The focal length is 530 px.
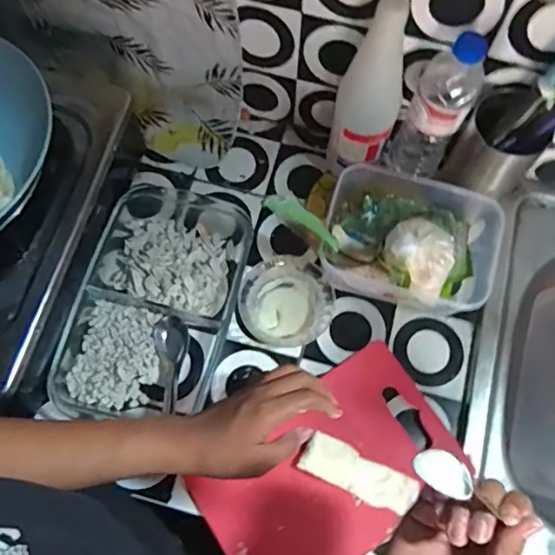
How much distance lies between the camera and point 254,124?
76.7 cm

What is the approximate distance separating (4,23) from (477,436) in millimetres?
769

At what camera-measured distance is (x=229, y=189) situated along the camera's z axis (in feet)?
2.400

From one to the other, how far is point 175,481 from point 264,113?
0.495m

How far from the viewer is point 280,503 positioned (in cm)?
57.9

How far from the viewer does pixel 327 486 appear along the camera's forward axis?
0.584 meters

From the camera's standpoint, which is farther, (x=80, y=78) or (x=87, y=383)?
(x=80, y=78)

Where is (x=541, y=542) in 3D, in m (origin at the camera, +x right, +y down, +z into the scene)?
(0.291, 0.293, 0.571)

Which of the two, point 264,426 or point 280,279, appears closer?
point 264,426

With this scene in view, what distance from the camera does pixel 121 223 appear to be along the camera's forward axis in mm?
700

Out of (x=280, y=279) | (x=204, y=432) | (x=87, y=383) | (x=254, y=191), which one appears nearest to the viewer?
(x=204, y=432)

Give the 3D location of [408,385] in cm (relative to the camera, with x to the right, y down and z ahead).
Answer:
(15.8, 13.0, 63.5)

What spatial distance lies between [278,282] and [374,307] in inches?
4.94

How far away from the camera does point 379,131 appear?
63.1 cm

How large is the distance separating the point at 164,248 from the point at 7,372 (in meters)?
0.235

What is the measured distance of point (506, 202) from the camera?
2.345 ft

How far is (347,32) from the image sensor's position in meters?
0.588

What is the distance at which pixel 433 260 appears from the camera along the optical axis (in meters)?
0.552

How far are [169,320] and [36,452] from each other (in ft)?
0.775

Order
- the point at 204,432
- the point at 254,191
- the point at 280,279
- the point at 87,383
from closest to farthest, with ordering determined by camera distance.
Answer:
the point at 204,432 → the point at 87,383 → the point at 280,279 → the point at 254,191

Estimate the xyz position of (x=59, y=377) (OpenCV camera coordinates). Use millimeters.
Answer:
(-252, 116, 617)

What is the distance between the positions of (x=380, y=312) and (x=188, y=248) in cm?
25.5

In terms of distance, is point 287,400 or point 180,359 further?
point 180,359
